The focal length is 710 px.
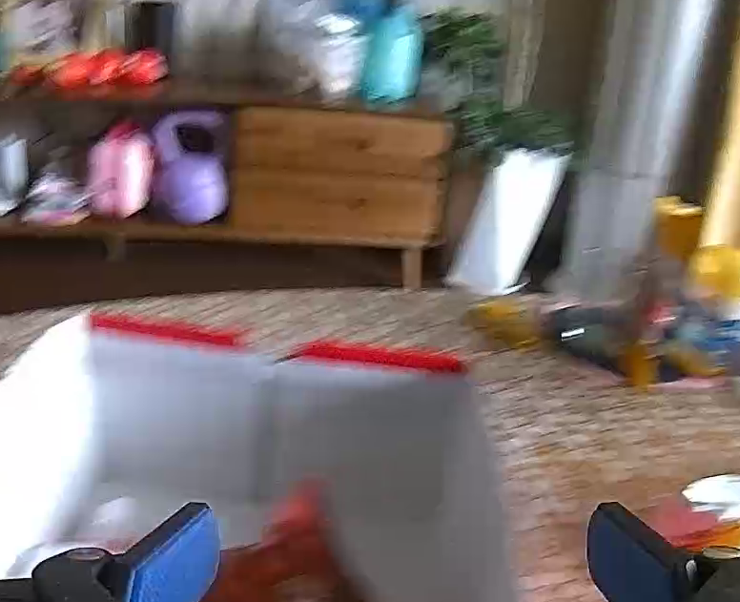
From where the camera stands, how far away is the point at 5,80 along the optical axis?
1.525 metres

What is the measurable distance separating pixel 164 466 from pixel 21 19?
1.684m

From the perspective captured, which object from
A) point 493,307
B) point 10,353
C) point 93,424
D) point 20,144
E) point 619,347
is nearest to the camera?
point 93,424

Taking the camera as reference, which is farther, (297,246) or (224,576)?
(297,246)

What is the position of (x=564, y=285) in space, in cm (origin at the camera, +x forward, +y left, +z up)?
(182.7, -50.6, 4.3)

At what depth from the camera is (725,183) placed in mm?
1484

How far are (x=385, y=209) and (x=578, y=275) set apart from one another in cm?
54.1

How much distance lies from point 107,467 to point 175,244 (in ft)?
4.753

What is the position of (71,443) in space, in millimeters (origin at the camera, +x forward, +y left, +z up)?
(333, 151, -69)

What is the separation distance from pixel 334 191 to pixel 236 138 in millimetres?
249

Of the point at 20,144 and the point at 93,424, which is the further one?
the point at 20,144

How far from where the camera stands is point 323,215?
5.316ft

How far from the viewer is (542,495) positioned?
1.338 feet

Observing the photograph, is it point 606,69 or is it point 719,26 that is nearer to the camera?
point 719,26

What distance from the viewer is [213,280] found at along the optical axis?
1.642 meters

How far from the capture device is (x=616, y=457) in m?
0.451

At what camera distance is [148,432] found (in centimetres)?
36.1

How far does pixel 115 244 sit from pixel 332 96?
2.105ft

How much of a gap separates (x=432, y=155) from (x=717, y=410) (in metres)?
1.161

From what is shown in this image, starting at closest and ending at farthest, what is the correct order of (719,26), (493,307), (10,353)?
(10,353)
(493,307)
(719,26)

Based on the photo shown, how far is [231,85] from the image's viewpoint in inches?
64.64

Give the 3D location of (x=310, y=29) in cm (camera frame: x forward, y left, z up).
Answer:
(151.9, 13.7, 60.8)

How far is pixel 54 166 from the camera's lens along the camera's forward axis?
1.600 metres
